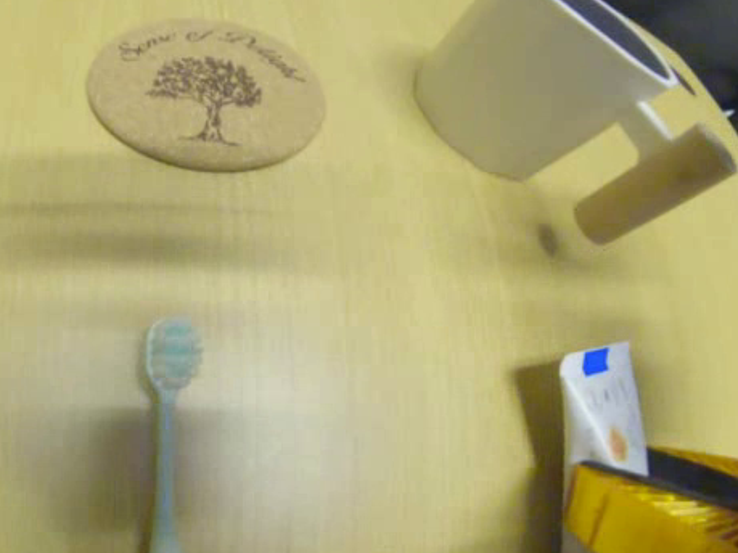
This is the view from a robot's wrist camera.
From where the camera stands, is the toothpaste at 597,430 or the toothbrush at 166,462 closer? The toothbrush.
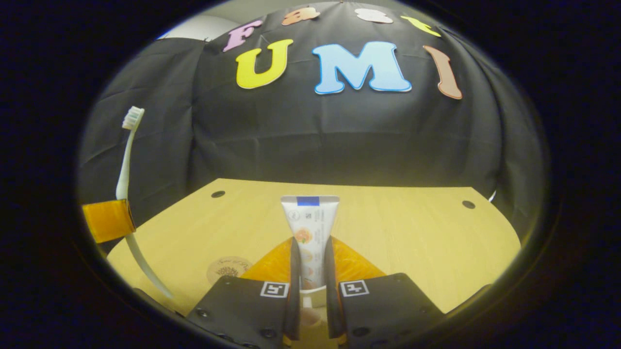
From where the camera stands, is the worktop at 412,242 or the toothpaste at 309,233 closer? The toothpaste.
